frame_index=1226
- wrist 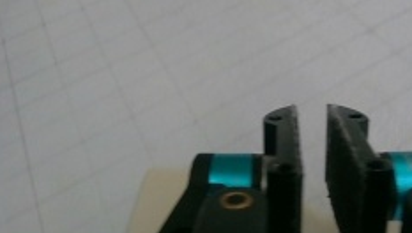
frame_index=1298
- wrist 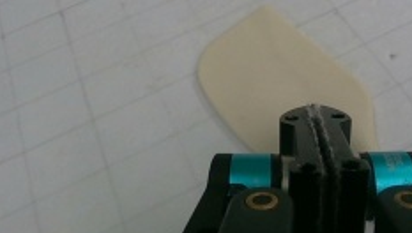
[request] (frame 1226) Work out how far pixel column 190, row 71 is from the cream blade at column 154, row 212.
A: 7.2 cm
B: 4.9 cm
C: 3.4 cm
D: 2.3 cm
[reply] A
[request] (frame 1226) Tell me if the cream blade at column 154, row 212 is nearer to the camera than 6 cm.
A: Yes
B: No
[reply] B
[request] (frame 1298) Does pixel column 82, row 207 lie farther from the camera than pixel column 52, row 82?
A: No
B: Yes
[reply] A
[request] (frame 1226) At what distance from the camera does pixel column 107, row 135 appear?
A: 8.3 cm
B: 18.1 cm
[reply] B
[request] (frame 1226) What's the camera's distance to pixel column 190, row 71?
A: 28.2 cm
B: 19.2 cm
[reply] B
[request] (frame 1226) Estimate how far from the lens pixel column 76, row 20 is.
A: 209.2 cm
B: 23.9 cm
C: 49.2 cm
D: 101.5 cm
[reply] B
